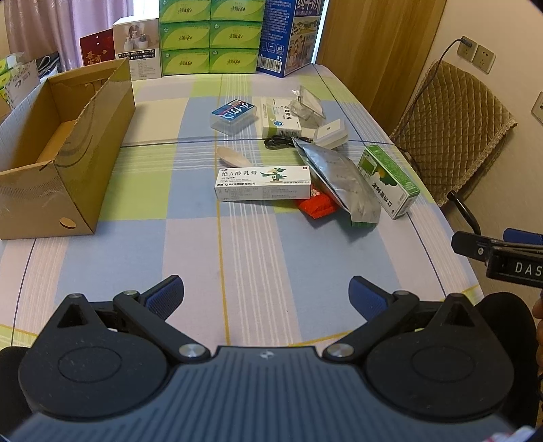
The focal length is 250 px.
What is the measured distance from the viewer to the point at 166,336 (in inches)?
2.53

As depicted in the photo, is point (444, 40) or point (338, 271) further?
point (444, 40)

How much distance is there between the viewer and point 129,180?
0.35 m

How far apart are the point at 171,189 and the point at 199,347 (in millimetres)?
316

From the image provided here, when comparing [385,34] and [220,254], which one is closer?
[220,254]

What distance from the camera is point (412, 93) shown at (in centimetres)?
88.9

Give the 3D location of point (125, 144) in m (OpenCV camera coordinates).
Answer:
(-0.256, -0.129, 0.397)

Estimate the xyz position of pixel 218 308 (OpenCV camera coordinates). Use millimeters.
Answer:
(-50, 97, 250)

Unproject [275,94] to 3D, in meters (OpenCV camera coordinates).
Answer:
(0.021, -0.293, 0.564)

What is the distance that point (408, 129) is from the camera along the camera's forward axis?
0.88m

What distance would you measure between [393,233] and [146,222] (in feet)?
1.13

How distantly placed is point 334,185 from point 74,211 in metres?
0.32

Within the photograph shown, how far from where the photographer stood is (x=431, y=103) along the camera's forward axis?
739 millimetres

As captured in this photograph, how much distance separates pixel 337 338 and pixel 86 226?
32.4cm

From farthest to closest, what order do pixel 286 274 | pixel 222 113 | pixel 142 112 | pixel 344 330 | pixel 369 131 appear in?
pixel 369 131
pixel 142 112
pixel 222 113
pixel 286 274
pixel 344 330

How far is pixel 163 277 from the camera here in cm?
26.2

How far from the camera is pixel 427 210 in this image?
1.255 ft

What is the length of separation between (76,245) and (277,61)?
63.3 centimetres

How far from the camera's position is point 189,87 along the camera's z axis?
1.796 ft

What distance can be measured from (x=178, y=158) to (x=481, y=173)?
0.91 m

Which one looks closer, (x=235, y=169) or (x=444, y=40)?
(x=235, y=169)

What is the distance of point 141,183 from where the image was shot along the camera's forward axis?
34.5 cm

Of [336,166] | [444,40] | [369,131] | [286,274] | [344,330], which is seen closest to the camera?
[344,330]
